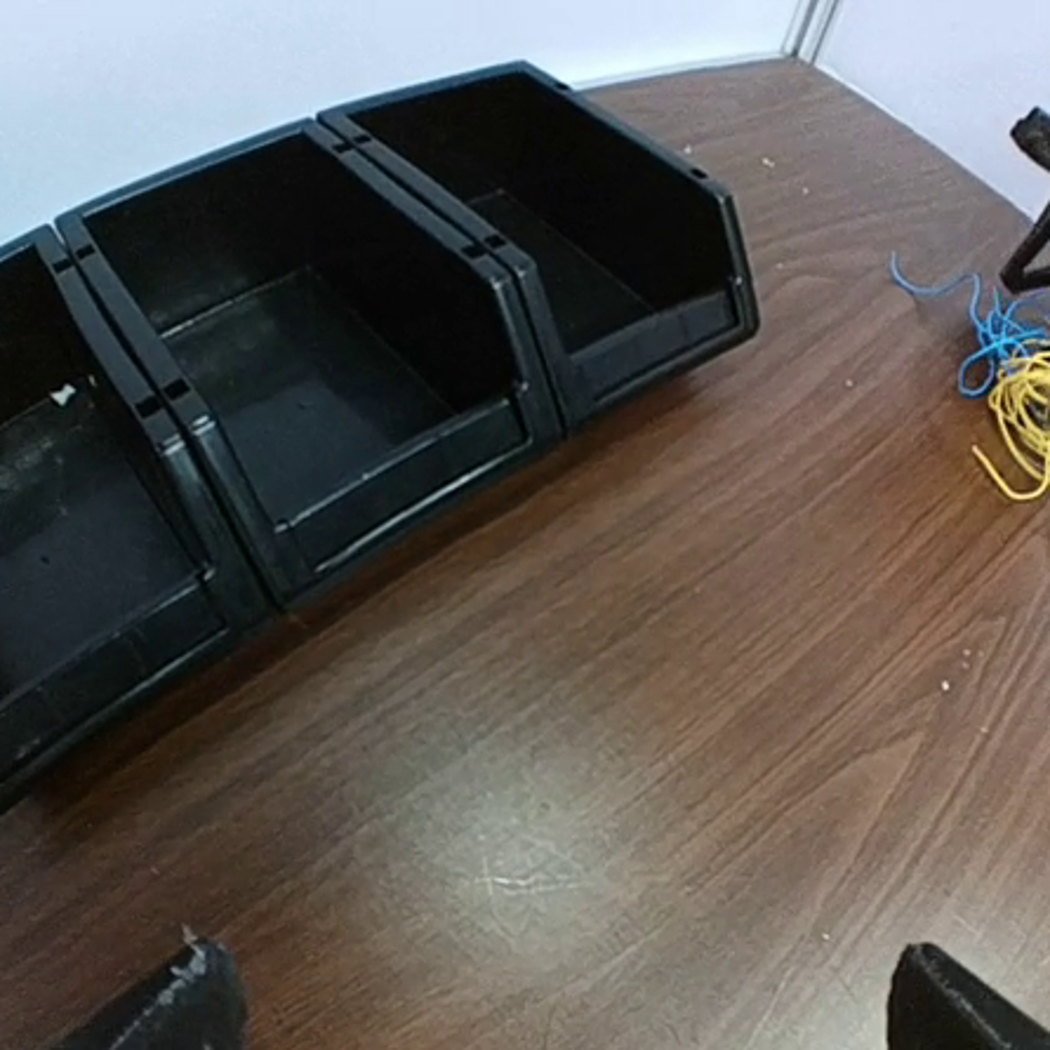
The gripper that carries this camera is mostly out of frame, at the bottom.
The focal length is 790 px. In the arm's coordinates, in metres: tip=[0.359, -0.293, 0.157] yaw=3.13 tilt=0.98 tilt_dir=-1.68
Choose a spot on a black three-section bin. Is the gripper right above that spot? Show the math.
Black three-section bin: at (177, 377)
Where the gripper would land: (491, 1009)
Gap right in the picture ≈ -0.108 m
Gap up in the picture ≈ 0.159 m
Picture right, in the arm's axes = (cos(yaw), sin(yaw)) = (cos(3.13), sin(3.13)) = (-1.000, 0.012)
Picture up, in the arm's axes = (-sin(yaw), cos(yaw)) = (-0.012, -1.000)
Move = gap right × picture right + gap up × picture up = -0.108 × (-1.000, 0.012) + 0.159 × (-0.012, -1.000) = (0.106, -0.160) m
New position = tip + move = (0.359, -0.293) + (0.106, -0.160) = (0.465, -0.453) m
Distance to move = √(0.106² + (-0.160)²) = 0.192 m
Lined up (within 0.02 m)? 0.192 ≥ 0.02, so no
